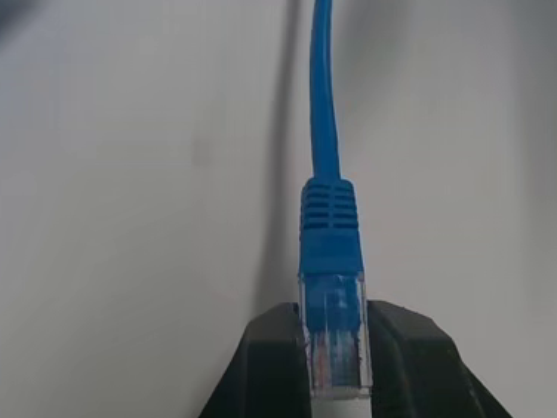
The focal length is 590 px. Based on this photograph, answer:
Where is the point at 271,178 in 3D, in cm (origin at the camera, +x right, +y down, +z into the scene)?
(-0.2, -0.8, 15.7)

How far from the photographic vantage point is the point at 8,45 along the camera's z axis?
0.175 metres

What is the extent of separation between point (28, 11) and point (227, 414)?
160 millimetres

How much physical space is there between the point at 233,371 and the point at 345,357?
24 mm

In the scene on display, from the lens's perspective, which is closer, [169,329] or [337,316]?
[337,316]

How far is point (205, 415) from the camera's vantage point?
6.7 centimetres

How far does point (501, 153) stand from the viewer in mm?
176

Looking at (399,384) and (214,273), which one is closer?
(399,384)

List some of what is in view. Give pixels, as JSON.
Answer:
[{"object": "blue cable", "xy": [326, 105]}]

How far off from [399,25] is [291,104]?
0.196 ft

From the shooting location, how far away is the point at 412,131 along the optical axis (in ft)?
0.577

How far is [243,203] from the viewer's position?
0.493 feet

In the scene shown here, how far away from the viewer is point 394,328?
80 mm

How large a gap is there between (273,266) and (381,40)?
10.0 centimetres

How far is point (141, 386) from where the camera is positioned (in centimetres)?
11.5

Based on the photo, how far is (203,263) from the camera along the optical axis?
0.449ft

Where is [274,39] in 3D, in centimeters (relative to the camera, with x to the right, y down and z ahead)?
(-0.1, -5.4, 19.2)
